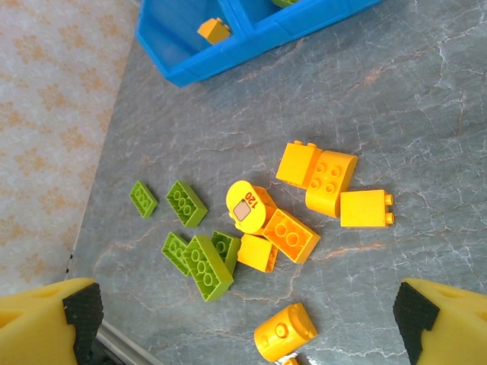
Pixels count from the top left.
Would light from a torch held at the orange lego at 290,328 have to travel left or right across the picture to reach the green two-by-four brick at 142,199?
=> left
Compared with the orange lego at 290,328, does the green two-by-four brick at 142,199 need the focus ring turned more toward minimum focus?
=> no
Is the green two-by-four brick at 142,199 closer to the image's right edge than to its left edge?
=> no
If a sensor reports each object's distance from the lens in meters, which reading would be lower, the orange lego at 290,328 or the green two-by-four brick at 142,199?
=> the orange lego
